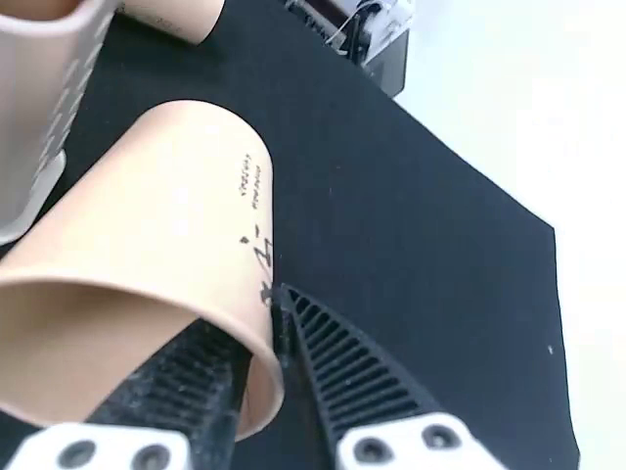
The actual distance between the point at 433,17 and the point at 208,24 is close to 39 inches.
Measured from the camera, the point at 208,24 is 13 inches away.
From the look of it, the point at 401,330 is 15 inches from the camera.
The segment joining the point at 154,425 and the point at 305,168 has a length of 12 inches.
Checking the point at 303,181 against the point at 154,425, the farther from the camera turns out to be the point at 303,181.
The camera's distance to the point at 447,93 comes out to 38 inches.
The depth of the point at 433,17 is 45 inches.
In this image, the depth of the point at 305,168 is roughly 15 inches.
